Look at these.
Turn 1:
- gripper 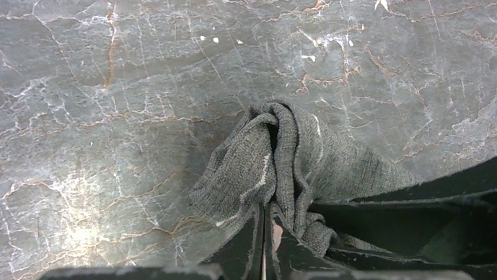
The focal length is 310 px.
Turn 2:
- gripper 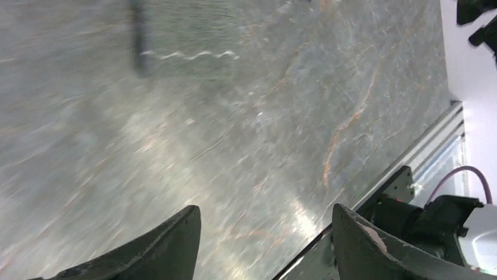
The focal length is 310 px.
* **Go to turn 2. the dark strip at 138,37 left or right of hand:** left
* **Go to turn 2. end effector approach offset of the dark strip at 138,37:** 16.2 cm
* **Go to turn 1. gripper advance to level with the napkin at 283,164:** 1.6 cm
